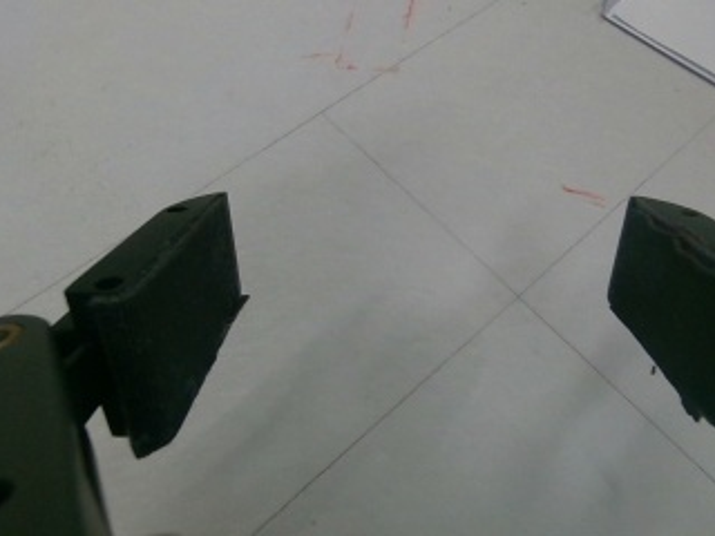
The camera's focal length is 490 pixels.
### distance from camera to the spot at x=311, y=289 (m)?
about 0.142m

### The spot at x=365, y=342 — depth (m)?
about 0.133m

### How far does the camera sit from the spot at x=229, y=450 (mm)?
about 124mm

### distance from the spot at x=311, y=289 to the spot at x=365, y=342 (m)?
about 0.023m

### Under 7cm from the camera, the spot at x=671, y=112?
no

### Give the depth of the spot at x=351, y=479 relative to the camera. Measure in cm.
about 11.9cm

